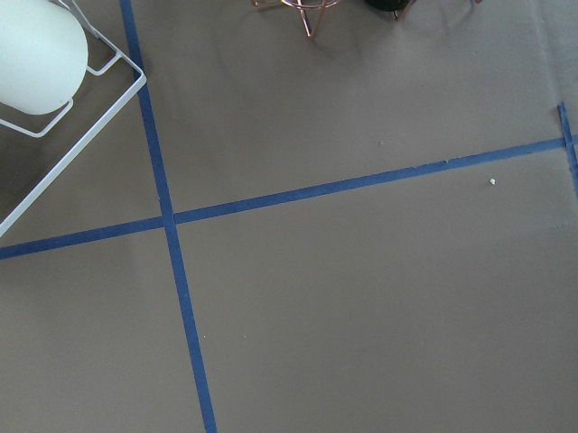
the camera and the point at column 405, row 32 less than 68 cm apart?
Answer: yep
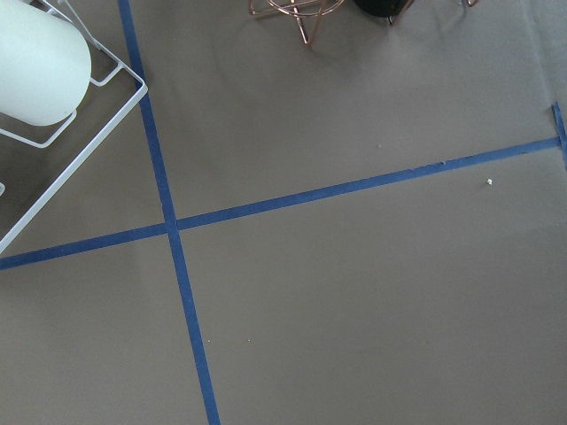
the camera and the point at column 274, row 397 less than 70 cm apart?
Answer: yep
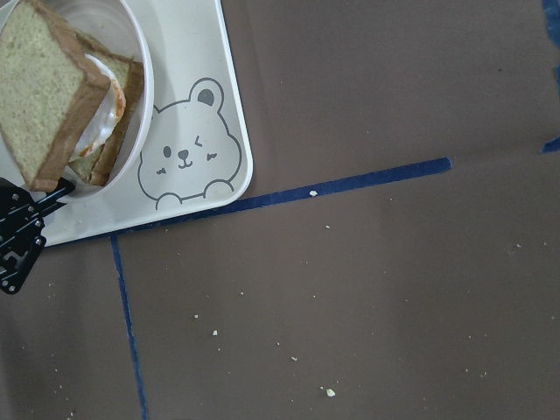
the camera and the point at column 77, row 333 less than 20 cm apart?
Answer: nope
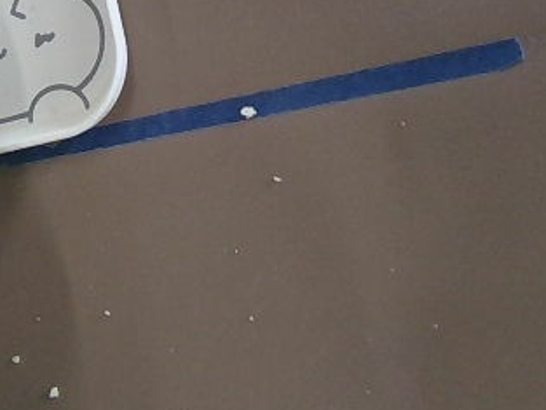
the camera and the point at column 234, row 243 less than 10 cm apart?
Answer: nope
